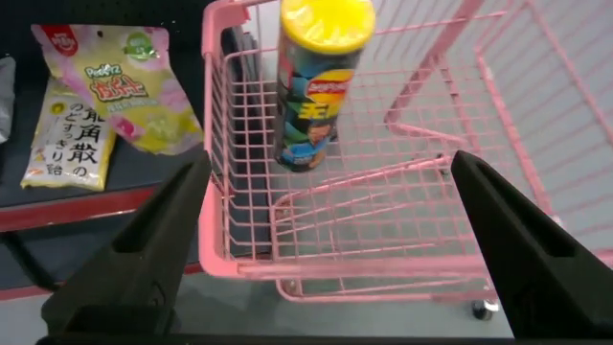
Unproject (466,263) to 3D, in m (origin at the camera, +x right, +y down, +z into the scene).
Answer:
(0.133, 0.073, 0.261)

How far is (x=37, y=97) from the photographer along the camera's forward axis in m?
0.58

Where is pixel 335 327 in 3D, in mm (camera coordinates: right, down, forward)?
(83, 424, 881)

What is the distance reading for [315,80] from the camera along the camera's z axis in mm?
253

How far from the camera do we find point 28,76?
59.9cm

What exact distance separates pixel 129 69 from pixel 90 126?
19.5 cm

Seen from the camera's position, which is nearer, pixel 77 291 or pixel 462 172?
pixel 77 291

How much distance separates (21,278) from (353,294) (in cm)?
89.2

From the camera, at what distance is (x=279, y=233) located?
0.89 metres

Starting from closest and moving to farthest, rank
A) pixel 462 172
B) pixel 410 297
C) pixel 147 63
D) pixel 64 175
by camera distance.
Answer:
pixel 462 172 < pixel 147 63 < pixel 64 175 < pixel 410 297

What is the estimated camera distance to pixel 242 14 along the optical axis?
1.216ft

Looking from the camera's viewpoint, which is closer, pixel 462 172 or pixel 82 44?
pixel 462 172

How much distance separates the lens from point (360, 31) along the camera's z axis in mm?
226

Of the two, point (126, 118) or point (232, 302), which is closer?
point (126, 118)

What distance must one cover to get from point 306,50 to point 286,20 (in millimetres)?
25

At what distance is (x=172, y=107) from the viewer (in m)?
0.44

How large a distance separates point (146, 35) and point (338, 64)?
26.8cm

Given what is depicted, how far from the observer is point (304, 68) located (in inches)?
9.54

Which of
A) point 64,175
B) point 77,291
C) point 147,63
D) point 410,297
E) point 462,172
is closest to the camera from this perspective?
point 77,291

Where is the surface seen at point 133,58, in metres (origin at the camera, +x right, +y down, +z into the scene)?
(-0.210, -0.141, 0.385)

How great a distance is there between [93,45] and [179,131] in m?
0.15

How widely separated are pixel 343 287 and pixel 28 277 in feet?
2.74

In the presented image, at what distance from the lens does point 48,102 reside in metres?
0.54
